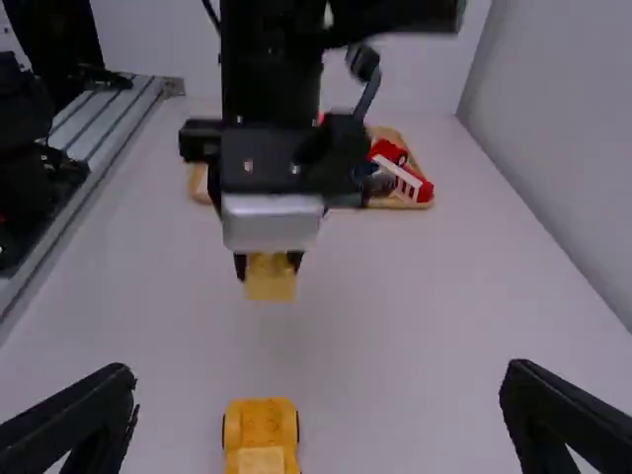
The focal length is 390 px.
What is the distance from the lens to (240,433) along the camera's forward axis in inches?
11.60

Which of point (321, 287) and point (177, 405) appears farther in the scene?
point (321, 287)

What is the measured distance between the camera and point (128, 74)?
2.671 feet

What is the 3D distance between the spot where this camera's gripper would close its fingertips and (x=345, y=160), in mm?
96

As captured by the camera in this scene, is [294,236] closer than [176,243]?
Yes

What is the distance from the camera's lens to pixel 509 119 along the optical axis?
0.75 metres

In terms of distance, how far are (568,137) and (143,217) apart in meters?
0.64

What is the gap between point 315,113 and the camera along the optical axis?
226 millimetres

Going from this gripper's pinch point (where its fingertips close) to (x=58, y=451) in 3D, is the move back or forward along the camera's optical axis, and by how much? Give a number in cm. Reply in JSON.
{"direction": "back", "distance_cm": 2.6}

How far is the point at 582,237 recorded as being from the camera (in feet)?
1.85

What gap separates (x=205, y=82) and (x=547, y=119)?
2.214ft

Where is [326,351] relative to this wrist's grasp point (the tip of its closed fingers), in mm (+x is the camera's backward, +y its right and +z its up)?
(-296, 8, -76)

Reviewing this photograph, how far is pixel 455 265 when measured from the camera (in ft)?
1.68

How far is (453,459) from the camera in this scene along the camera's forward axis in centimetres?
32.2

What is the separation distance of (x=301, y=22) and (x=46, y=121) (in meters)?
0.33

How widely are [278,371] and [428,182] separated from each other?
0.38m

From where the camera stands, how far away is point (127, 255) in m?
0.46

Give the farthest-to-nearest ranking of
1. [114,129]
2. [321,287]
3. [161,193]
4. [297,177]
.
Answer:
[114,129]
[161,193]
[321,287]
[297,177]

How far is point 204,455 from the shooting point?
1.002 feet

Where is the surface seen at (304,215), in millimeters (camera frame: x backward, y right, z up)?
(-163, -5, 11)

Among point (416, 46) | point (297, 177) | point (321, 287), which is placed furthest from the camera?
point (416, 46)

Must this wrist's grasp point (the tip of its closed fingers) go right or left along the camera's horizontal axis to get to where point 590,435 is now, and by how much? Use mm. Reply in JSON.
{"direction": "right", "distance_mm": 46}

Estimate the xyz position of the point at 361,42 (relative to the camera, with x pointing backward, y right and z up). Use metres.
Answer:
(-0.199, 0.023, 0.103)

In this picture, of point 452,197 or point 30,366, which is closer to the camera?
point 30,366

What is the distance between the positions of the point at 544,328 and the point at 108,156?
63.0cm

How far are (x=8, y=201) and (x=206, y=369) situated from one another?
27.8cm

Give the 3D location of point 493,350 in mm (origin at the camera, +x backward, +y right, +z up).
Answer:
(-413, 189, -116)
